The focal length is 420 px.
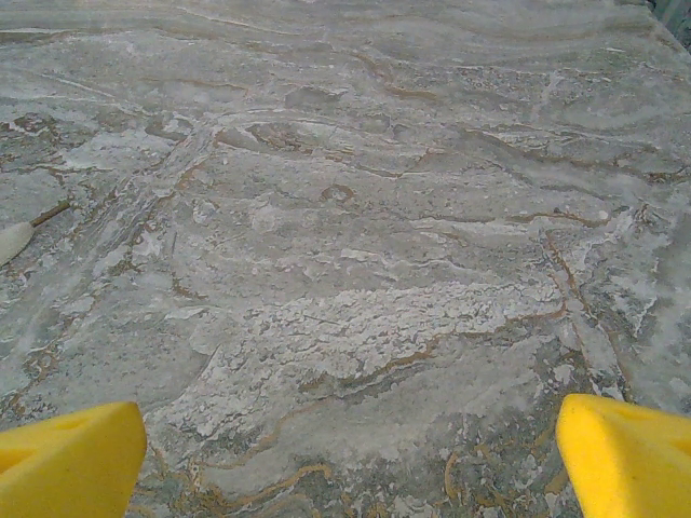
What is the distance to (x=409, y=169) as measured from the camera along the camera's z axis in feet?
0.692

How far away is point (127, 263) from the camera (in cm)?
17.7

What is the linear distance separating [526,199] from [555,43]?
15.5 centimetres

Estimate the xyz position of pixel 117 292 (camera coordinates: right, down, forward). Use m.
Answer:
(-0.093, 0.014, 0.169)

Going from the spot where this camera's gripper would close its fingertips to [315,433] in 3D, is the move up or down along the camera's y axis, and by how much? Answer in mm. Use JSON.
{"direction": "down", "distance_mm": 22}

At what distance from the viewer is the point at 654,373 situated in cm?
15.1

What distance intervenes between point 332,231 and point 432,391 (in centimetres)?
8.0

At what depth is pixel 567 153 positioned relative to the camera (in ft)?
0.720

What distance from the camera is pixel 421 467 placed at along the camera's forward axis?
0.133m

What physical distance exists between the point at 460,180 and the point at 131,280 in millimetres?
156

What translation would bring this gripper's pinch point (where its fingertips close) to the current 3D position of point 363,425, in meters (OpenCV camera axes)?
(0.004, 0.020, 0.047)

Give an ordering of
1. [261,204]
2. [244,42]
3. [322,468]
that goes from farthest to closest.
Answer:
[244,42], [261,204], [322,468]

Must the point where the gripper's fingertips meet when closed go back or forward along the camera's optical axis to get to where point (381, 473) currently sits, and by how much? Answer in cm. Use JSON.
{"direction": "forward", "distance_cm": 3.9}

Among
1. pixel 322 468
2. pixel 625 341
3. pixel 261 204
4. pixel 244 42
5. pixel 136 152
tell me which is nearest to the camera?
pixel 322 468

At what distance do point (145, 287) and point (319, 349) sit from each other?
3.00 inches

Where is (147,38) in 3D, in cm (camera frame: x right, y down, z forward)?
(-13.5, -15.0, 28.3)

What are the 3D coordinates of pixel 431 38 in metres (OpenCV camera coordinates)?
(0.058, -0.151, 0.286)

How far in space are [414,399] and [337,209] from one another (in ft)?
0.300

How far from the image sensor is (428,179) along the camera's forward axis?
207 millimetres

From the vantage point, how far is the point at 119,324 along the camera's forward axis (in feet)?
0.528

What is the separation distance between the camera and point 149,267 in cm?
17.6

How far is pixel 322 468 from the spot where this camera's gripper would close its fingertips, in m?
0.051

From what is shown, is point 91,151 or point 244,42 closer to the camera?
point 91,151

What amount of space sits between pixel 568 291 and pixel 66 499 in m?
0.172

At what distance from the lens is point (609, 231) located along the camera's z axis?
0.189 m

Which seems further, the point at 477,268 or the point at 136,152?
the point at 136,152
